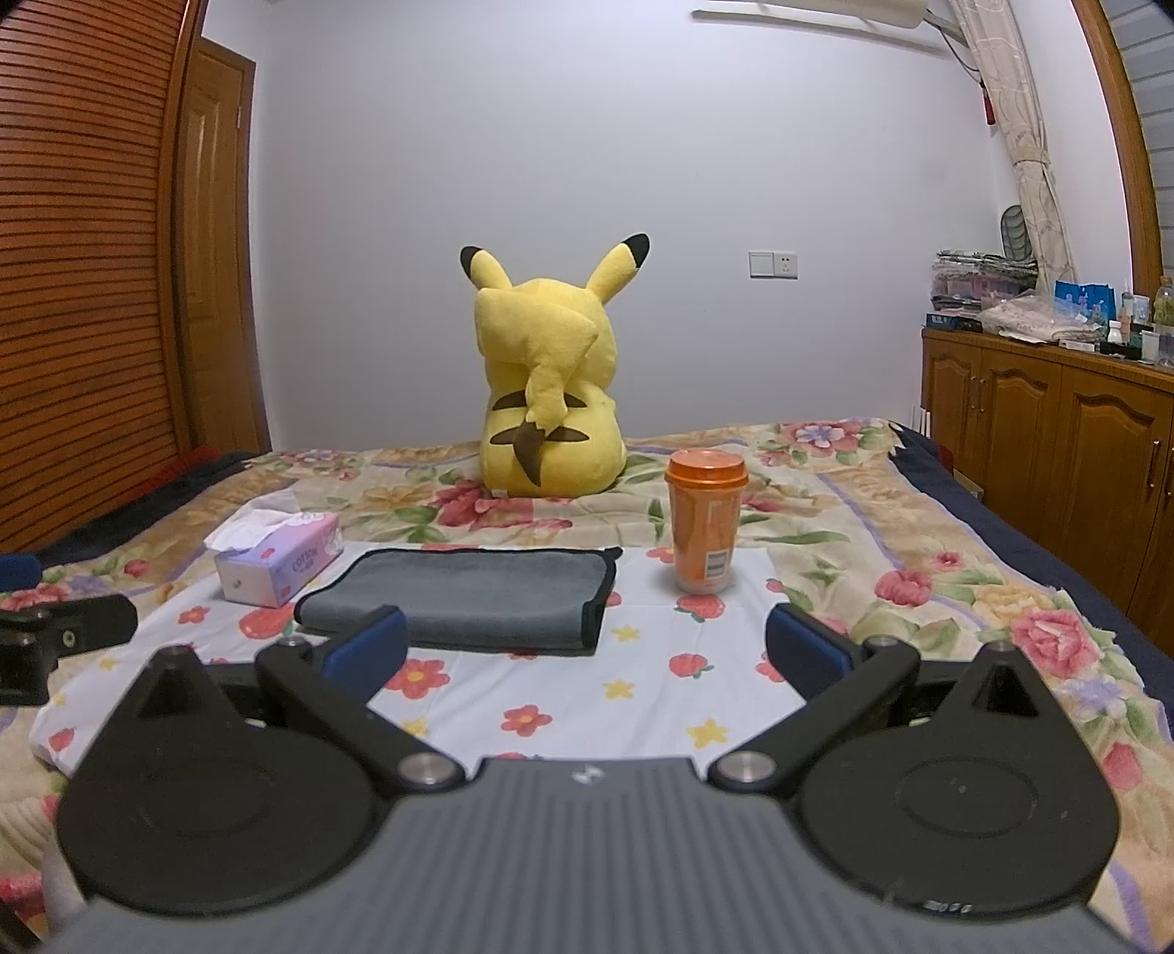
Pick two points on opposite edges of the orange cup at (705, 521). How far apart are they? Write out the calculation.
Actual span ≈ 6.5 cm
Edges: (672, 521), (738, 521)
Span in the image = 738 - 672 = 66 px
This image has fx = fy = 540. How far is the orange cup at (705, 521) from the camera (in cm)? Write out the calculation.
Distance = focal length * actual span / span in the image = 540 * 6.5 / 66 = 53.2 cm
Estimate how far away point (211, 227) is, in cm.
147.8
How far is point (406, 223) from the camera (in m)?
1.710
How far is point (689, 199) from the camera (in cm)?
163.6
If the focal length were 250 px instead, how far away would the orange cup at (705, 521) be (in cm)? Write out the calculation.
Distance = focal length * actual span / span in the image = 250 * 6.5 / 66 = 24.6 cm
